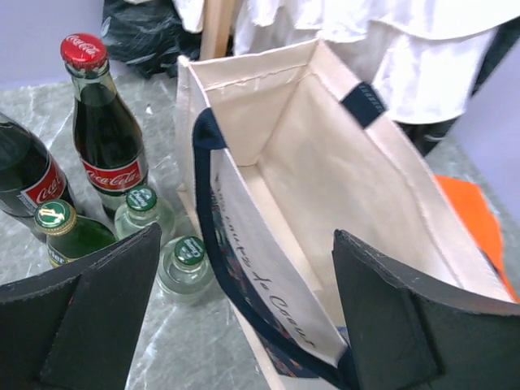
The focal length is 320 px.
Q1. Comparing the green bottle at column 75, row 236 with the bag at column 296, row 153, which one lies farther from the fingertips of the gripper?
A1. The bag.

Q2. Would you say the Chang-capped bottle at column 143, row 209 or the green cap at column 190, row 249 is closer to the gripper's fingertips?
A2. The green cap.

